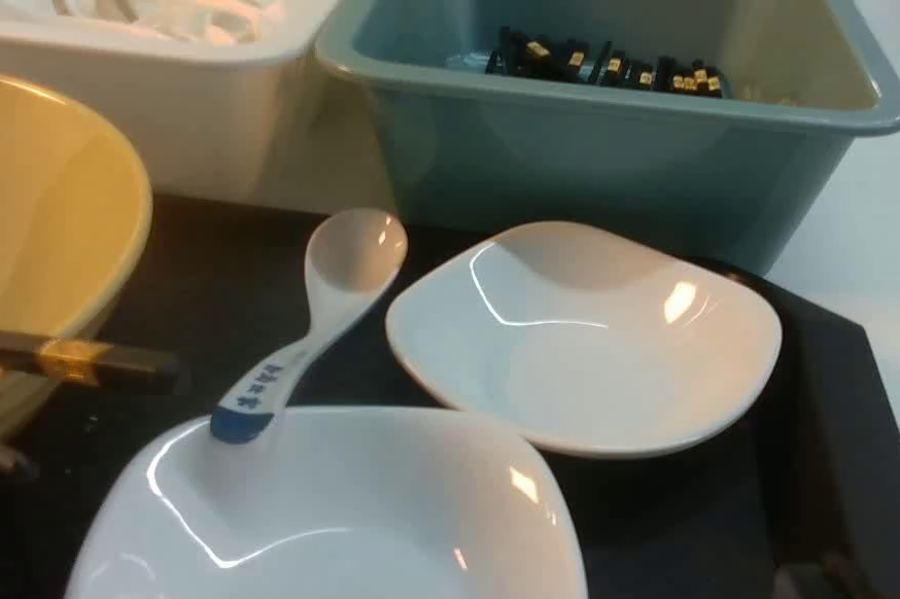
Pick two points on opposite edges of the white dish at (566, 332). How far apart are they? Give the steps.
Physical size: about 13.0 cm
Edge pixels: (419, 280), (749, 407)
Size in pixels = sqrt((749 - 419)^2 + (407 - 280)^2) = 354 px
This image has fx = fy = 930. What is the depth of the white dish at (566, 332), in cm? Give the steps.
Depth = focal length * physical size / size in pixels = 930 * 13.0 / 354 = 34.2 cm
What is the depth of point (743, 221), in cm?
39.9
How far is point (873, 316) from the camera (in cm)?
41.5
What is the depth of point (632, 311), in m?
0.38
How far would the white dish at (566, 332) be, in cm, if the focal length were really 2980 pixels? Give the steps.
Depth = focal length * physical size / size in pixels = 2980 * 13.0 / 354 = 109.4 cm
